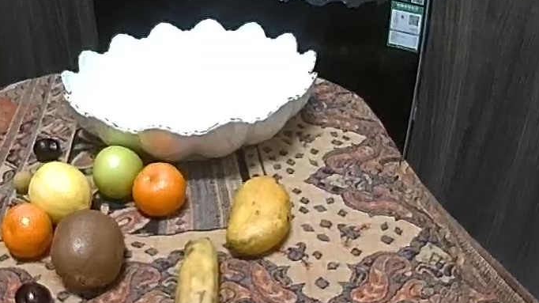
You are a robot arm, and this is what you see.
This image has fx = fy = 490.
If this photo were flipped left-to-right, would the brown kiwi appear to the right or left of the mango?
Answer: right
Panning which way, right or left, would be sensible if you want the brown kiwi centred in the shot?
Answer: left
